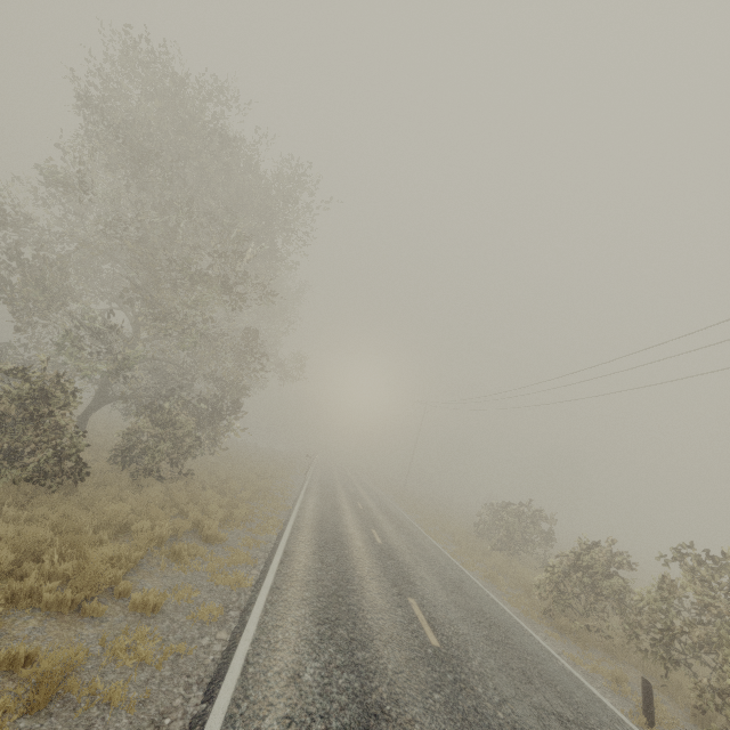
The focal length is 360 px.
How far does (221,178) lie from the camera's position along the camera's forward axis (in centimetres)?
1708

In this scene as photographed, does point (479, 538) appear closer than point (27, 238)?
No

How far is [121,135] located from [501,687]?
18224 mm

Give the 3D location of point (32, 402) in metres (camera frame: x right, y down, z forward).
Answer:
(-9.02, 1.01, 9.91)

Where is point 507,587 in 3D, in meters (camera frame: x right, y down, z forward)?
(5.65, 8.87, 14.52)

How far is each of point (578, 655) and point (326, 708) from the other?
8.67 m

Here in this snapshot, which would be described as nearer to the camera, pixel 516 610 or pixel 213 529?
pixel 213 529

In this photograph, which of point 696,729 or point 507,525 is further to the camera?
point 507,525

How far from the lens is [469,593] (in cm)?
1160

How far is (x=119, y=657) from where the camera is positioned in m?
4.95

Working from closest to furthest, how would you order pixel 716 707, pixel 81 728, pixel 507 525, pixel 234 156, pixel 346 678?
pixel 81 728
pixel 346 678
pixel 716 707
pixel 234 156
pixel 507 525

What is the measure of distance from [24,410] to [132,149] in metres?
10.1

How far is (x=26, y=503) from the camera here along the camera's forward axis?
878 cm

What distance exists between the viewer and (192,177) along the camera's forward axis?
17.0 metres

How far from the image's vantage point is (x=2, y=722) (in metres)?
3.61

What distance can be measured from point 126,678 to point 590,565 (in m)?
13.7

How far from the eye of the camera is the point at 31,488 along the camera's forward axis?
30.5 ft

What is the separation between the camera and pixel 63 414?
9664 millimetres

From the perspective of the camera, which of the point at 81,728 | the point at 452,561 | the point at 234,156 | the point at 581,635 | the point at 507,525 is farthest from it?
the point at 507,525

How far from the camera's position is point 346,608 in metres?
7.90

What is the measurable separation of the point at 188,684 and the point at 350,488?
2632cm

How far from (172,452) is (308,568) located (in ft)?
28.2

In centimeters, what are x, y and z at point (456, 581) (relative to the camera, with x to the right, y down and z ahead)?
(317, 746, 1259)
